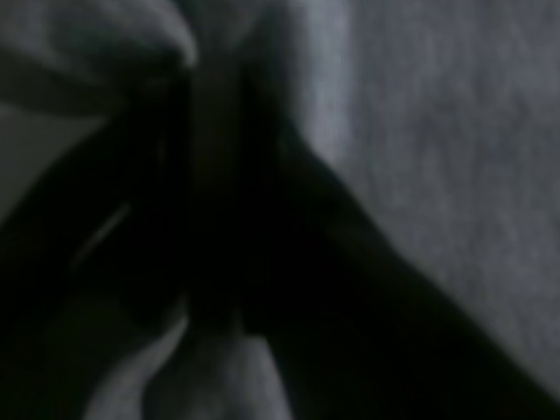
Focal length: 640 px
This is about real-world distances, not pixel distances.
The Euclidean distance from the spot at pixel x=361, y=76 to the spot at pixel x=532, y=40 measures 0.03 metres.
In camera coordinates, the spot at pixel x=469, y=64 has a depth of 0.12 metres.
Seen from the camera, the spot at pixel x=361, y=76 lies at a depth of 0.11 metres.
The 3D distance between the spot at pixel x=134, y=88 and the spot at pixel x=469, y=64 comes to 0.06 metres.
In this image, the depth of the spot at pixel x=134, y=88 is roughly 0.10 metres.
